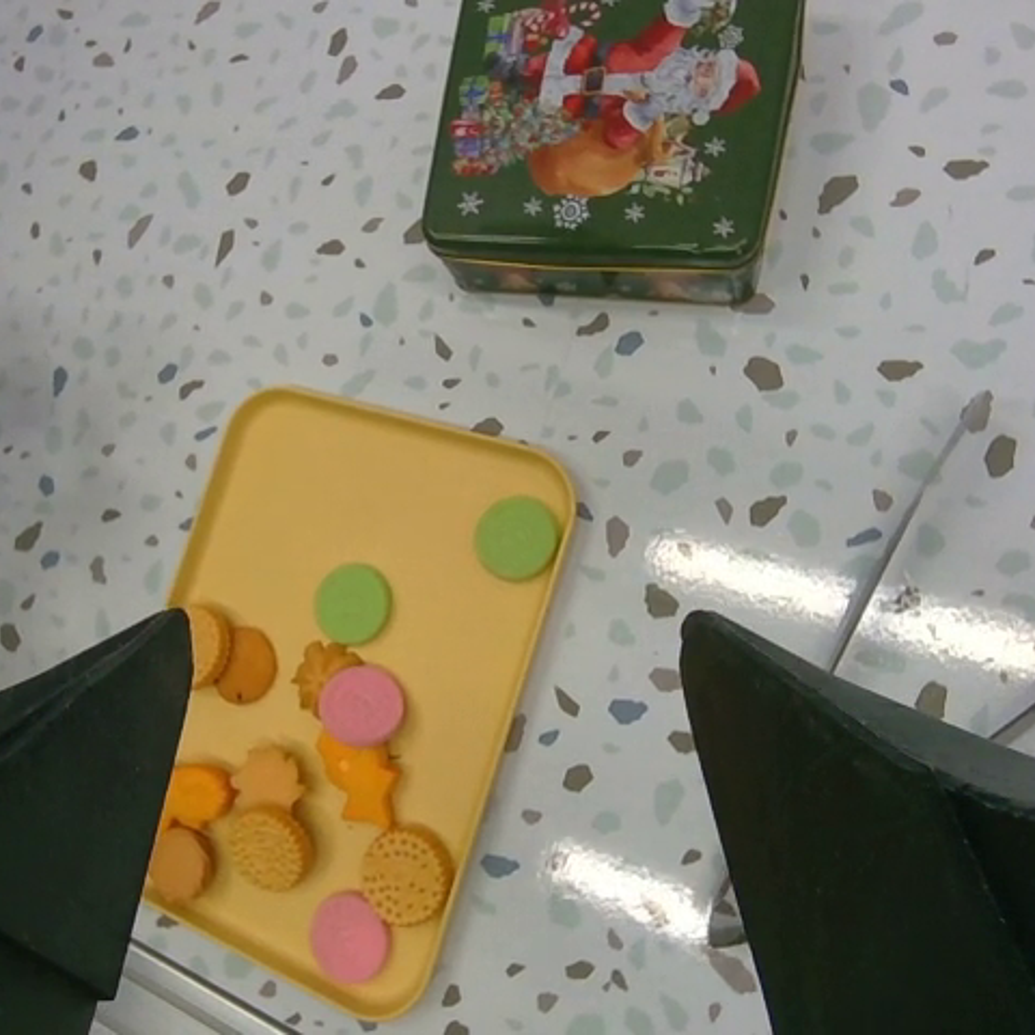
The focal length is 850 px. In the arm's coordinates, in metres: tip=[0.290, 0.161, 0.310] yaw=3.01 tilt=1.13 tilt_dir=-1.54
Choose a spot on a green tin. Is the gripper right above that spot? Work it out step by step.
Green tin: pixel (619, 130)
Where the gripper would land: (632, 695)
Gap right in the picture ≈ 0.017 m
Gap up in the picture ≈ 0.266 m
Picture right, in the arm's axes = (cos(yaw), sin(yaw)) = (cos(3.01), sin(3.01)) = (-0.991, 0.131)
Picture up, in the arm's axes = (-sin(yaw), cos(yaw)) = (-0.131, -0.991)
Move = gap right × picture right + gap up × picture up = 0.017 × (-0.991, 0.131) + 0.266 × (-0.131, -0.991) = (-0.052, -0.261) m
New position = tip + move = (0.290, 0.161) + (-0.052, -0.261) = (0.238, -0.100) m
Length of the move = √((-0.052)² + (-0.261)²) = 0.266 m
Lined up (within 0.02 m)? 0.266 ≥ 0.02, so no
